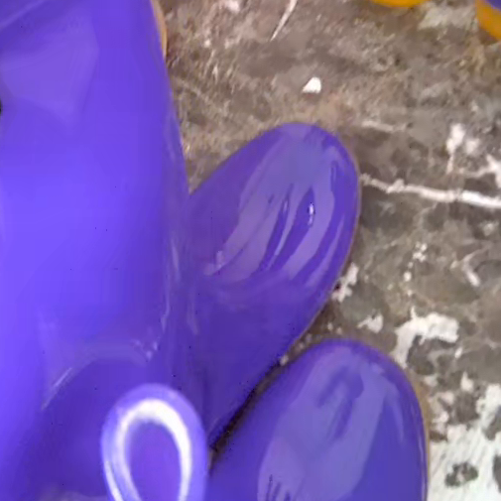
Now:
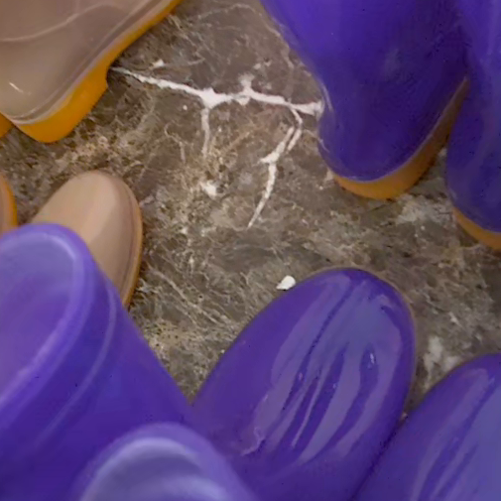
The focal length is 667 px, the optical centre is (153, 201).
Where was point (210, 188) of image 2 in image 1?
[233, 4]
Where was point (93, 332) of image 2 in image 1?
moved
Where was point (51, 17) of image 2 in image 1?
out of view
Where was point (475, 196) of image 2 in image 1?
out of view
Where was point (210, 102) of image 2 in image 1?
out of view
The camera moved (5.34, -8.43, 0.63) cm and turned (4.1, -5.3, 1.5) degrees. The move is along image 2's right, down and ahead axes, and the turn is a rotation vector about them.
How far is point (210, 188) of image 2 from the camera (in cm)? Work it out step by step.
Same point in image 1: (233, 4)
Lens distortion: small, but non-square pixels can throw off triangulation
Estimated depth ~ 43.7 cm
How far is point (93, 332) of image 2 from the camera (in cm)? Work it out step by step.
Same point in image 1: it moved, so can't triangulate
Estimated depth ~ 11.8 cm
